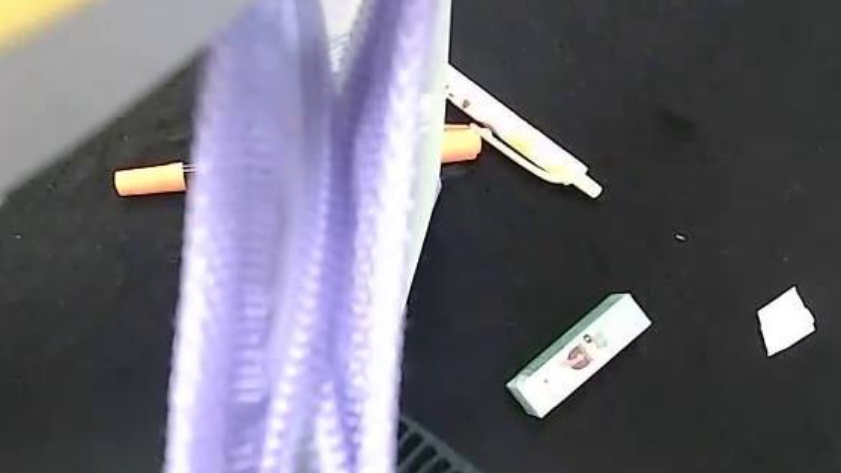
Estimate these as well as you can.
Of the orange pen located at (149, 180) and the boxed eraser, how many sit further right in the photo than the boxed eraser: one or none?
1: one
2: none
2
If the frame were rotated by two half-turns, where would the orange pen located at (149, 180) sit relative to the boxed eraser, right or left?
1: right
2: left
2
